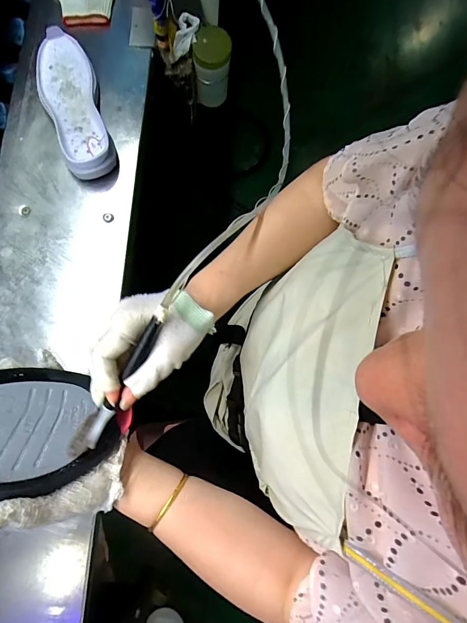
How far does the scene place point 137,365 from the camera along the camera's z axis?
0.302 m

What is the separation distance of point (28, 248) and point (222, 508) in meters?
0.459

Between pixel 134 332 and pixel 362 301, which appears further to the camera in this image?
pixel 134 332

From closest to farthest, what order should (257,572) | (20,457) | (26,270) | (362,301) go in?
(362,301), (20,457), (257,572), (26,270)

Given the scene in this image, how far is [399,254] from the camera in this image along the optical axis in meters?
0.231

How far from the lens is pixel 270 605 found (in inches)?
12.54

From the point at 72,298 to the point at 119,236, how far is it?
0.122 metres

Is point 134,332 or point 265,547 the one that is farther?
point 265,547

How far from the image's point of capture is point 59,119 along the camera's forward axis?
530 mm

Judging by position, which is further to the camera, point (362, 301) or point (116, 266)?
point (116, 266)

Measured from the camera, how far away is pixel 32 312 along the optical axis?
505mm

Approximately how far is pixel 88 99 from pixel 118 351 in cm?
48.3

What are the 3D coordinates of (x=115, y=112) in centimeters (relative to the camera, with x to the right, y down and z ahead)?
(-20.4, -34.7, 56.3)

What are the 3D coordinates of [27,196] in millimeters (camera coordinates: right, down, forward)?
(-338, -189, 527)

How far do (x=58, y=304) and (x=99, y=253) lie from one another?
0.333 feet

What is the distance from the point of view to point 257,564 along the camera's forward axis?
0.327 metres

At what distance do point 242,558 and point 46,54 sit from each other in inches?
29.84

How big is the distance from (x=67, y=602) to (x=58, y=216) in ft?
1.811

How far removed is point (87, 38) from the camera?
0.549 meters

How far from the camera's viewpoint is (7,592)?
0.465 meters

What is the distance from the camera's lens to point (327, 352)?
26.2 centimetres

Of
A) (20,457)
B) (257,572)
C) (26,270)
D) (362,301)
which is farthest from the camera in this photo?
(26,270)

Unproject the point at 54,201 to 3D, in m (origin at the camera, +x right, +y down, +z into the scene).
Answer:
(-0.294, -0.182, 0.532)
